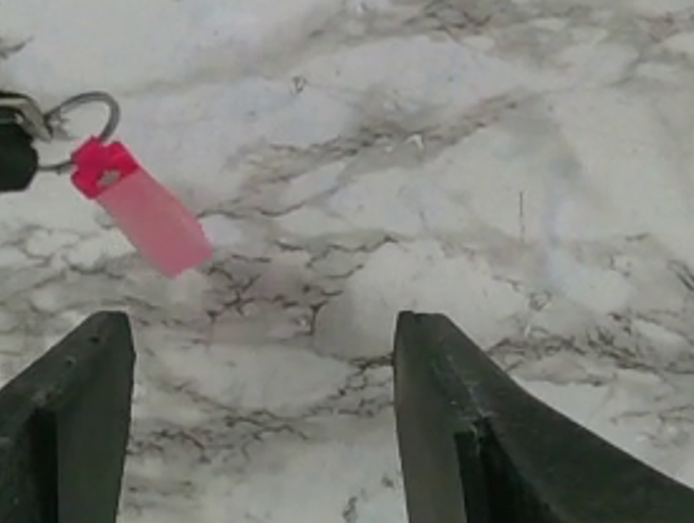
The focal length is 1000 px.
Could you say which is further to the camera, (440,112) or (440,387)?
(440,112)

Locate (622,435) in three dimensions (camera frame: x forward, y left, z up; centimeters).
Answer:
(36.5, -9.9, -6.2)

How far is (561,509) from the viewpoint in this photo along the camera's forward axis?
78 mm

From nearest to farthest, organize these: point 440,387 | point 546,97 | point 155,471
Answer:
point 440,387 → point 155,471 → point 546,97

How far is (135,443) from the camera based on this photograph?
0.388 meters

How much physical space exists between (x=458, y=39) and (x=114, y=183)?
0.189 metres

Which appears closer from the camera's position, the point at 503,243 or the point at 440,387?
the point at 440,387

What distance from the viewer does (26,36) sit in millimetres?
451

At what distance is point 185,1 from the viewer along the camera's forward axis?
44.5 centimetres

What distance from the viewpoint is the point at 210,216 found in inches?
16.21

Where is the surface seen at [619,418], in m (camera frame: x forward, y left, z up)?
(0.367, -0.098, -0.056)

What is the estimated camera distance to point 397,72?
421 mm

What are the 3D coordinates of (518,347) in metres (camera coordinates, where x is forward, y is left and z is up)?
(0.380, -0.064, -0.032)

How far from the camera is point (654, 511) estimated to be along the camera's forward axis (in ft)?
0.251

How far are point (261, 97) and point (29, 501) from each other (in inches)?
13.74

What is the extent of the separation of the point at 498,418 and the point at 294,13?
36.0 cm

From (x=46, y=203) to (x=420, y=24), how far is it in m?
0.179

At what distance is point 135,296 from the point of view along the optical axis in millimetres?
406

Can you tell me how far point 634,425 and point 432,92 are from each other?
0.508ft

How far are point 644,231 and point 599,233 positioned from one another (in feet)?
0.056

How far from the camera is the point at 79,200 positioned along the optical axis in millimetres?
422

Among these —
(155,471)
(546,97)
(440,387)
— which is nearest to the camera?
(440,387)

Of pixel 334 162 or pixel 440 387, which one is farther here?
pixel 334 162
